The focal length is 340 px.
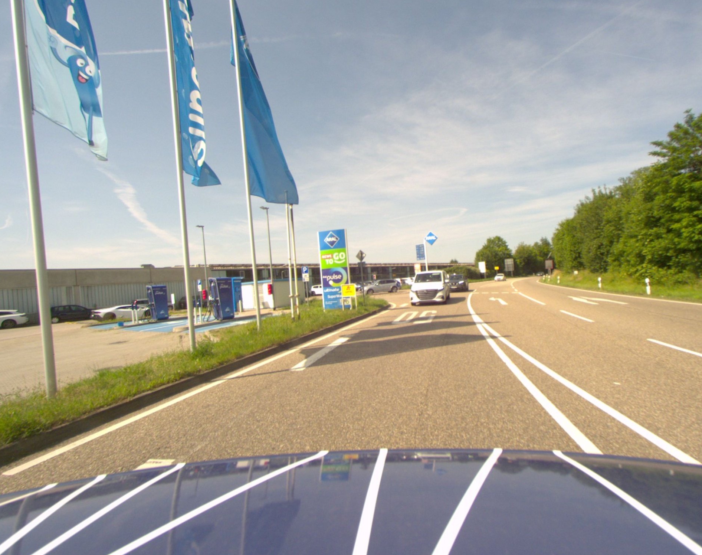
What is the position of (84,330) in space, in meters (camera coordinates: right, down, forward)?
(-15.95, 3.24, 22.24)

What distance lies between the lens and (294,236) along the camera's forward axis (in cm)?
1240

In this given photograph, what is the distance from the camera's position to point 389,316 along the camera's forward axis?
47.9 feet

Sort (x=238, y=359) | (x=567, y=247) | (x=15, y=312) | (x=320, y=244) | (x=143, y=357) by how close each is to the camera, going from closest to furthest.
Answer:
(x=238, y=359), (x=143, y=357), (x=320, y=244), (x=15, y=312), (x=567, y=247)

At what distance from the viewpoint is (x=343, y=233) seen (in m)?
15.7

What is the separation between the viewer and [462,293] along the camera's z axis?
26412 millimetres

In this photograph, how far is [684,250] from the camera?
751 inches

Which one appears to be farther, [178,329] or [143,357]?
[178,329]

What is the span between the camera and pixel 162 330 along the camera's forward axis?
736 inches

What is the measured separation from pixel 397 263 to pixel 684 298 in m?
62.9

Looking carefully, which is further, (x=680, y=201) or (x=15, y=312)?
(x=15, y=312)

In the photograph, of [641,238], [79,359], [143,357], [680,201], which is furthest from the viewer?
[641,238]

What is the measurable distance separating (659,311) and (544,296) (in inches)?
334

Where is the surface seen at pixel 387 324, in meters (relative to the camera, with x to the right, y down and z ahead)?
(1.38, 1.68, 11.94)

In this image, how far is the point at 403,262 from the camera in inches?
3083

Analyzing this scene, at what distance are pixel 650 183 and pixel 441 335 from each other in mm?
24095

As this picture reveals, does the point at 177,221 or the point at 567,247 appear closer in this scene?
the point at 177,221

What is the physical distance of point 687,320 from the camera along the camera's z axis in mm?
9646

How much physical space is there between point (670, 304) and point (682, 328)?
25.9ft

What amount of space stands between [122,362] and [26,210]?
21.7 ft

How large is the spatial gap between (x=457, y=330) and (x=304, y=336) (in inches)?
175

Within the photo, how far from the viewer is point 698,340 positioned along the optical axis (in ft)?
22.6

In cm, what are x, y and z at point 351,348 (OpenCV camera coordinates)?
(7, 173, 826)
